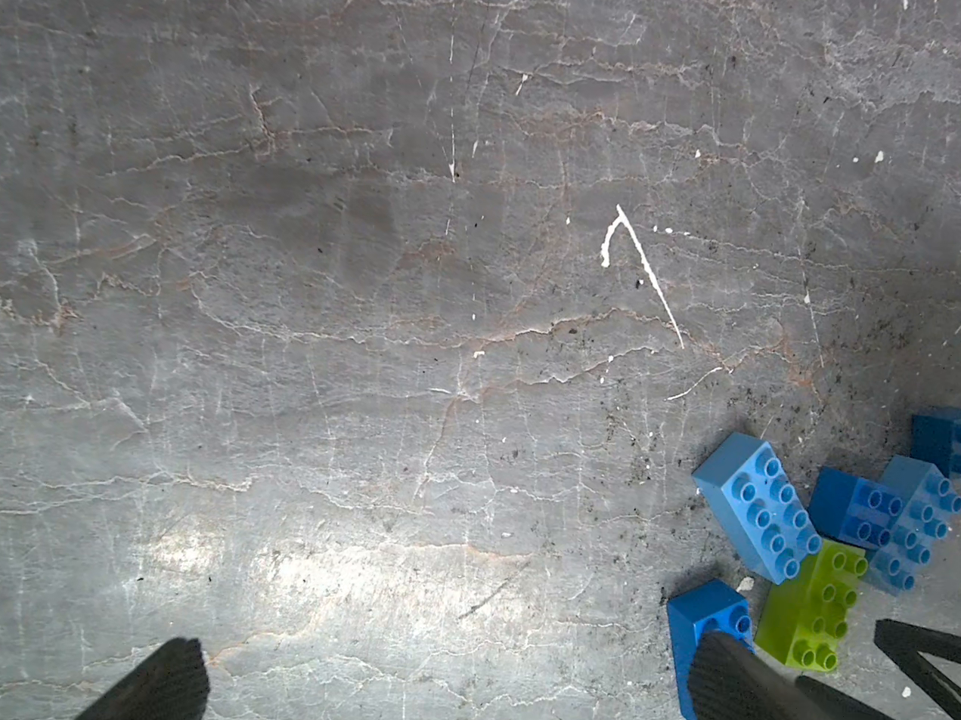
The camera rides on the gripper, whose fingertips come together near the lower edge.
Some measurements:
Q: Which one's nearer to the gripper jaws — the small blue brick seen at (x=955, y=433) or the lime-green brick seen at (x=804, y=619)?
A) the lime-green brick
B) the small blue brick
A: A
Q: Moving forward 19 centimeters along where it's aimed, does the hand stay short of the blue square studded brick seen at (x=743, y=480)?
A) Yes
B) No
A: B
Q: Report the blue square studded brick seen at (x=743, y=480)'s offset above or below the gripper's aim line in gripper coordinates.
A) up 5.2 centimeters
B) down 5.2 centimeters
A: B
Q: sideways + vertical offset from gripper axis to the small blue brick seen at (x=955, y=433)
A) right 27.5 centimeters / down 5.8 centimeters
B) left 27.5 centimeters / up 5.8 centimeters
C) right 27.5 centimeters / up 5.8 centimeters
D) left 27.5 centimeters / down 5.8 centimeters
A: A
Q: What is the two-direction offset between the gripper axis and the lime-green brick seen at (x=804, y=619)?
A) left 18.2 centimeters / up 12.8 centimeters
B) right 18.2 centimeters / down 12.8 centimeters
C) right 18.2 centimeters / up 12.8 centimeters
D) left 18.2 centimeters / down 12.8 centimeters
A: B
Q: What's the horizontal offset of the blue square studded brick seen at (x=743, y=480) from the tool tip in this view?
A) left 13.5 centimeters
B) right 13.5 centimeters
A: B
